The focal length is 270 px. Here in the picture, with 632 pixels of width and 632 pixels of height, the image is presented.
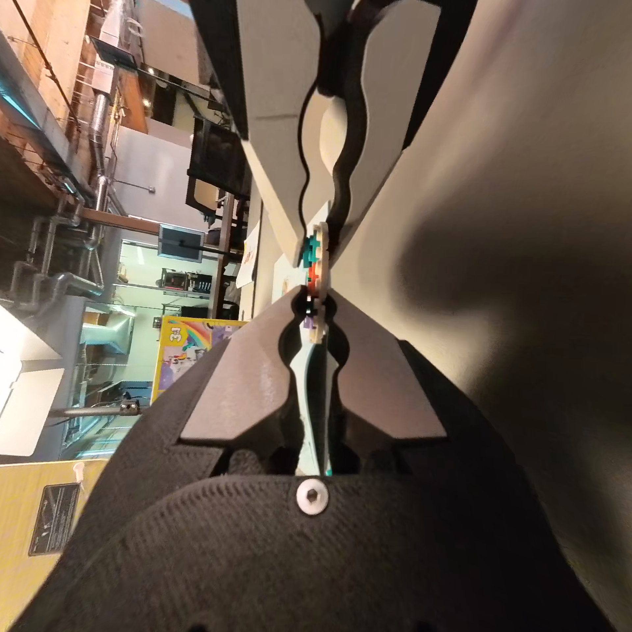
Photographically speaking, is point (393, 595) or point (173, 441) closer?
point (393, 595)

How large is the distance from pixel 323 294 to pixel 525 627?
0.104 metres

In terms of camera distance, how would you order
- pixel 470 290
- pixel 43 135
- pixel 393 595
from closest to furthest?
pixel 393 595
pixel 470 290
pixel 43 135

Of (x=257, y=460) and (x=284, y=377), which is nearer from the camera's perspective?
(x=257, y=460)

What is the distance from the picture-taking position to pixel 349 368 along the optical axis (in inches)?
3.30

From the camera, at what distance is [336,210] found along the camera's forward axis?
0.420 feet

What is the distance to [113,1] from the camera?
184.02 inches

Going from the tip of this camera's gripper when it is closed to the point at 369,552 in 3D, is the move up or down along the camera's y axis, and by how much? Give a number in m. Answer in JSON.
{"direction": "down", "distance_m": 0.054}

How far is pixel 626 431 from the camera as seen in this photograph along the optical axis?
68 millimetres

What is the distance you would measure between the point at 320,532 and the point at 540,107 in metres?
0.146

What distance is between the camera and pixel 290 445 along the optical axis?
8.40 inches

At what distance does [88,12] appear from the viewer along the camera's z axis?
451.8 cm

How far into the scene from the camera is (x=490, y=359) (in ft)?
0.331

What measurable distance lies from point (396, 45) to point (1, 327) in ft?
2.299

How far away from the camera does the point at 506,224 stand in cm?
10.1

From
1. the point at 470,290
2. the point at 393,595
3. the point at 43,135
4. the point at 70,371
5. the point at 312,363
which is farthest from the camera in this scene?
the point at 70,371

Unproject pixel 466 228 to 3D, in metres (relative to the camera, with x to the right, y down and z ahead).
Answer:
(0.066, -0.038, 0.116)

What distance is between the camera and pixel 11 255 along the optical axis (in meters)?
3.601

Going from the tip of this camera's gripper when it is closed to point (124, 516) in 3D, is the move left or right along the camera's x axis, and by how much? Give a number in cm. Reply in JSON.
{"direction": "left", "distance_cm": 3.7}

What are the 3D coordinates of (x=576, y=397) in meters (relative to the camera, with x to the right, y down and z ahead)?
(0.077, 0.024, 0.078)

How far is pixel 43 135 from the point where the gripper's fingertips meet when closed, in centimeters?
480.8

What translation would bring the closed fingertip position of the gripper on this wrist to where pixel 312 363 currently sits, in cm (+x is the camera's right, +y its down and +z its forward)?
(-0.3, 5.9, 9.1)

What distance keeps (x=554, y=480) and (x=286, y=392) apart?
0.085 metres

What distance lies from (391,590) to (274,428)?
38 mm

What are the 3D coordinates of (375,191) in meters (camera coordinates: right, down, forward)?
(0.027, -0.056, 0.118)

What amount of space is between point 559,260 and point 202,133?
2397 millimetres

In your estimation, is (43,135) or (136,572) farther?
(43,135)
